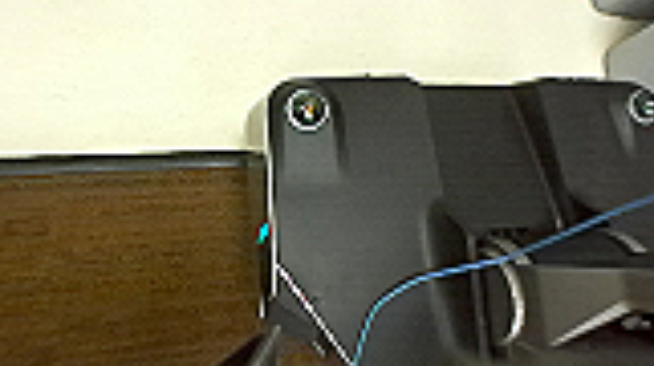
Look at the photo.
Q1. Give the depth of the spot at pixel (371, 185) relative to the camera. (Unit: millimeters)
A1. 470

Q2. dist the spot at pixel (611, 298) to the spot at pixel (643, 229) (millimeters)?
A2. 311

Q3. the spot at pixel (643, 22) further than 2000 mm from cam
A3. no

Q4. How much distance separates the camera from the spot at pixel (643, 229) (millimeters)?
A4. 527

Q5. The spot at pixel (542, 331) vs the spot at pixel (489, 34): is the first one farther from the camera?
A5. no

Q6. How far back from the lens is the spot at pixel (611, 298) (millimeters)?
A6. 307

